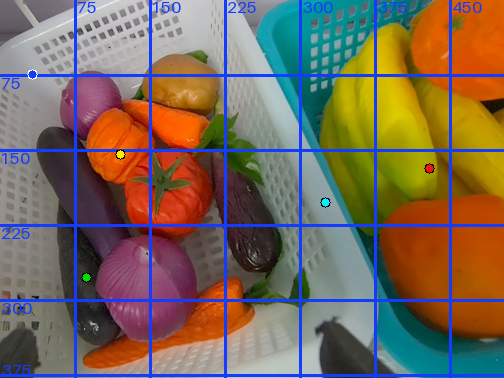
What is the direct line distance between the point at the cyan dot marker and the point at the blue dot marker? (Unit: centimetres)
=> Around 33.3 cm
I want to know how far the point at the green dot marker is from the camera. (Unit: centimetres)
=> Around 26.3 cm
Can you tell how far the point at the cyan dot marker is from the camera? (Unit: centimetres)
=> Around 21.4 cm
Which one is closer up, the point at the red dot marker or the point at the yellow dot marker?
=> The point at the red dot marker
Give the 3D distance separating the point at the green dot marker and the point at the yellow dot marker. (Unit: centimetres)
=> Around 10.3 cm
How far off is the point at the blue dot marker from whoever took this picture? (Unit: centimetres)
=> Around 32.1 cm
